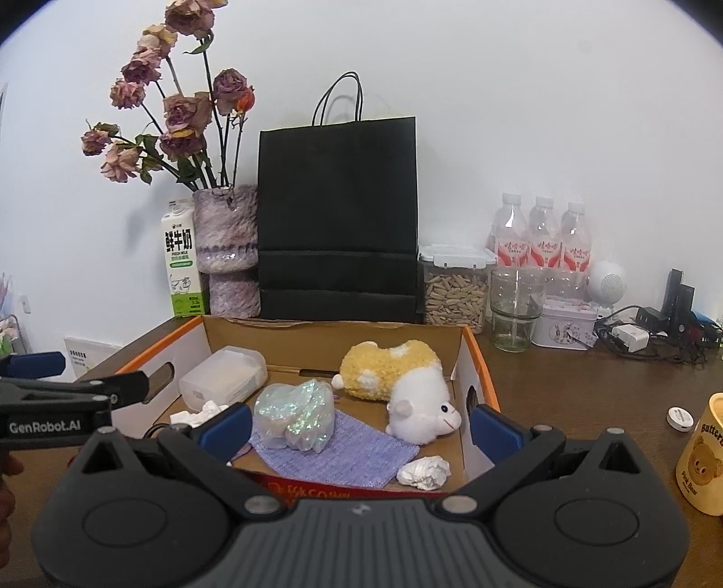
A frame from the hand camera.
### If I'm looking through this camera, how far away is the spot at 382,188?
Roughly 452 millimeters

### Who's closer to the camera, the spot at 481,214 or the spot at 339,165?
The spot at 339,165

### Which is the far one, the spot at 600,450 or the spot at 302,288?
The spot at 302,288

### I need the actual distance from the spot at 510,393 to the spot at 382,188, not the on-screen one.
Roughly 323 millimeters

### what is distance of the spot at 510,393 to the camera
Roughly 361 millimeters

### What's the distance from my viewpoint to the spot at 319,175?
Roughly 468 millimeters

